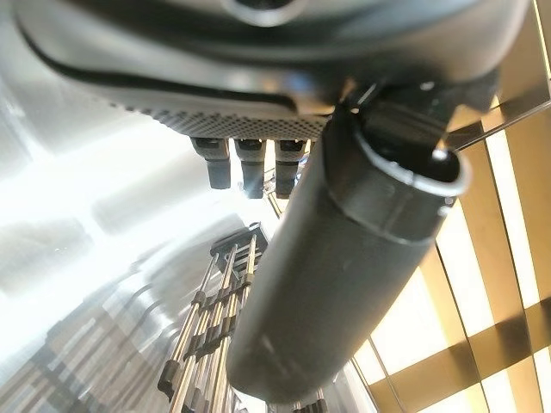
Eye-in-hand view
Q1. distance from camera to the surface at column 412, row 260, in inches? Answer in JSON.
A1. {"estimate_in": 2.1}

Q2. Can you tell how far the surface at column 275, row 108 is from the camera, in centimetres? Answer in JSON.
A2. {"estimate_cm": 6.1}

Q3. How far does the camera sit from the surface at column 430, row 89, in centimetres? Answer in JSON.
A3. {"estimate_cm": 4.8}

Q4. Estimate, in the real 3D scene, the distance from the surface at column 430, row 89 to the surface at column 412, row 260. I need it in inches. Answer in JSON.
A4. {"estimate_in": 1.3}

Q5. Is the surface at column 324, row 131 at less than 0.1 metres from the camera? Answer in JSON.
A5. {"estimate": true}

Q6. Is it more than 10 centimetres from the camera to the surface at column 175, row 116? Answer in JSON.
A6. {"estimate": false}

